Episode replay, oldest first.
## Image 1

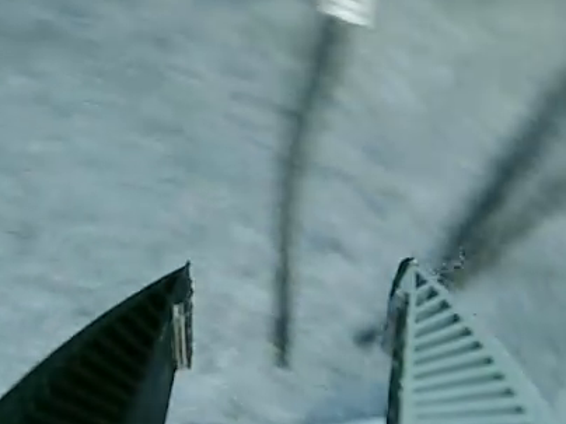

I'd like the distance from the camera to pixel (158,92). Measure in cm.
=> 20.4
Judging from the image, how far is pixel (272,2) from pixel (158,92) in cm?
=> 4.6
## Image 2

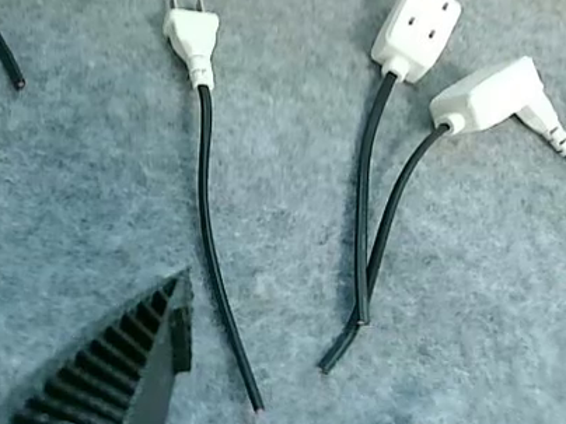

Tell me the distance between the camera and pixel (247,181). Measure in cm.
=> 26.9
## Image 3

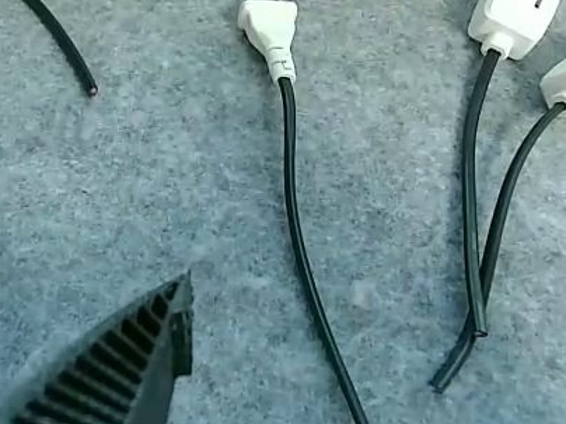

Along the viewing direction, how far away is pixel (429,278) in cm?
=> 21.7
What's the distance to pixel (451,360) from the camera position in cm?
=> 20.3
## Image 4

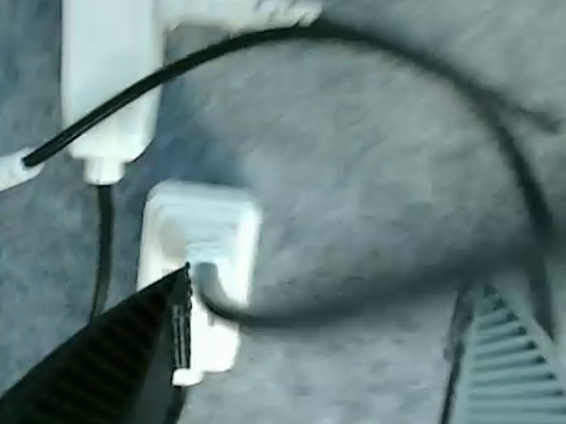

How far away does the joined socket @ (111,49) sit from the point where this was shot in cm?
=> 16.0
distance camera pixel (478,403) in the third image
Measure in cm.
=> 19.9
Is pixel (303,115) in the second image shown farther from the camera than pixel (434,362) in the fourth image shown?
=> Yes.
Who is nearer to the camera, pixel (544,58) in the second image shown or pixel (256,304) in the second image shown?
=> pixel (256,304) in the second image shown
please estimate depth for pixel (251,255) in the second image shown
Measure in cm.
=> 25.3
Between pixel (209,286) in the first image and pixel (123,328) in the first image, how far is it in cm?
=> 12.2
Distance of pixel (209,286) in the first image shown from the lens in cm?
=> 23.1
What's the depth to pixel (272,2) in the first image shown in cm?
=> 19.7
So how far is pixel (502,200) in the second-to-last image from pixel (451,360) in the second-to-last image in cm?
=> 6.0
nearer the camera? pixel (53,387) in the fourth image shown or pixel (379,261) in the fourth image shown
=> pixel (53,387) in the fourth image shown
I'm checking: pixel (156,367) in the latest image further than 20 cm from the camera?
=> No.
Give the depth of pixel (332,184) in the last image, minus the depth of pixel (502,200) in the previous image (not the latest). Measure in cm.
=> -4.0
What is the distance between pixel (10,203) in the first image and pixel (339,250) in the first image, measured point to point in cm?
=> 11.7
